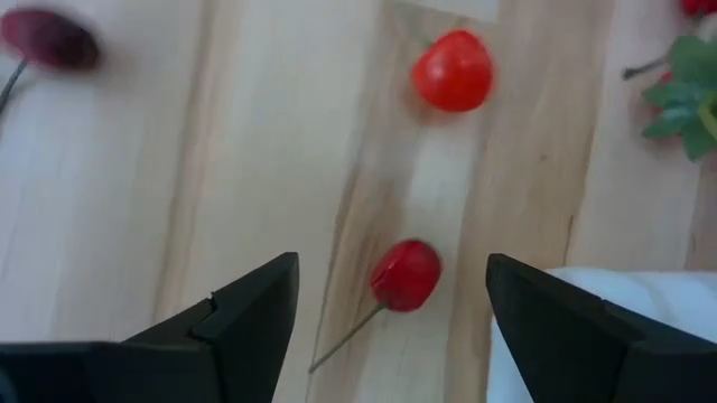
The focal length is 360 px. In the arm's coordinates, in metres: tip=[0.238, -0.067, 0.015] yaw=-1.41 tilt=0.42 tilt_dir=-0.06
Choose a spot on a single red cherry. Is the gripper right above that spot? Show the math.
Single red cherry: at (406, 274)
Where the gripper would land: (391, 266)
Gap right in the picture: about 0.005 m
Gap up in the picture: about -0.003 m
Picture right, in the arm's axes = (cos(yaw), sin(yaw)) = (cos(-1.41), sin(-1.41)) = (0.160, -0.987)
Picture up, in the arm's axes = (-sin(yaw), cos(yaw)) = (0.987, 0.160)
Move = gap right * picture right + gap up * picture up = 0.005 * (0.160, -0.987) + (-0.003) * (0.987, 0.160) = (-0.002, -0.005) m
Target = tip + move = (0.238, -0.067) + (-0.002, -0.005) = (0.236, -0.072) m
Length of the move = sqrt((-0.002)^2 + (-0.005)^2) = 0.005 m
Lined up (within 0.02 m)? 0.005 < 0.02, so yes
